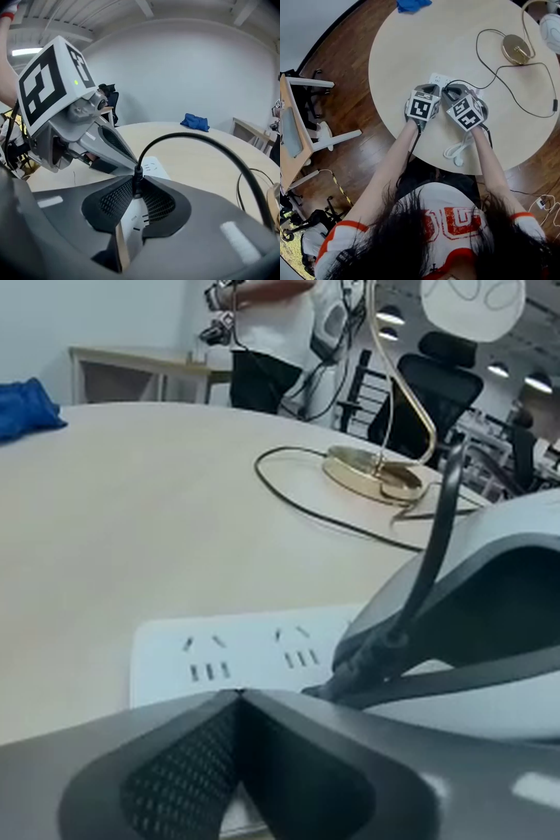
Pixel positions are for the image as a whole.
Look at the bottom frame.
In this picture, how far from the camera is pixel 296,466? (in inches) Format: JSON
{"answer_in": 16.4}
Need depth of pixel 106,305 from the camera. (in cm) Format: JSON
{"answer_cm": 126.7}
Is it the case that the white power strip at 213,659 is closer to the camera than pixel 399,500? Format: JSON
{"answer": true}
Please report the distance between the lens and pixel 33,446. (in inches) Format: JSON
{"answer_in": 11.0}
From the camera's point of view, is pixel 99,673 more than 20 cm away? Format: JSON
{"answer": false}
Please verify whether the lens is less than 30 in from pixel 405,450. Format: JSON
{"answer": false}
